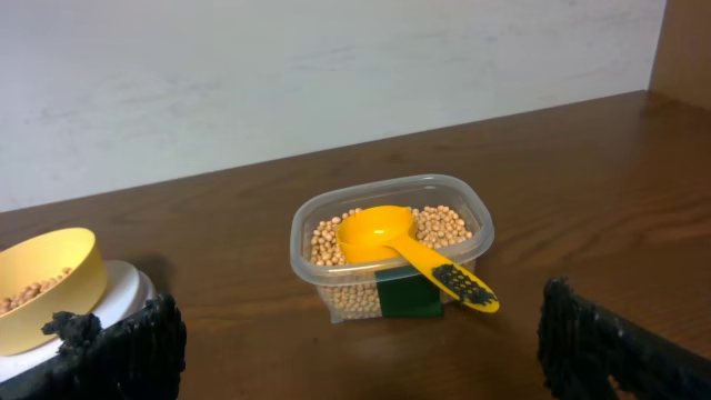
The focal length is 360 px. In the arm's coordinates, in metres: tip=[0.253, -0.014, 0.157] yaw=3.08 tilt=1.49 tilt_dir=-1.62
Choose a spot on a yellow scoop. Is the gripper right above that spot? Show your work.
Yellow scoop: pixel (406, 251)
Where the gripper would land: below the picture
Offset right in the picture: about 0.024 m
Offset up in the picture: about 0.137 m
Picture right, in the arm's axes = (cos(yaw), sin(yaw)) = (cos(3.08), sin(3.08)) = (-0.998, 0.062)
Picture up, in the arm's axes = (-sin(yaw), cos(yaw)) = (-0.062, -0.998)
Move = offset right * picture right + offset up * picture up = 0.024 * (-0.998, 0.062) + 0.137 * (-0.062, -0.998) = (-0.032, -0.135) m
Goal = tip + move = (0.253, -0.014) + (-0.032, -0.135) = (0.221, -0.149) m
Distance to move = sqrt((-0.032)^2 + (-0.135)^2) = 0.139 m
Lined up (within 0.02 m)? 0.139 >= 0.02, so no
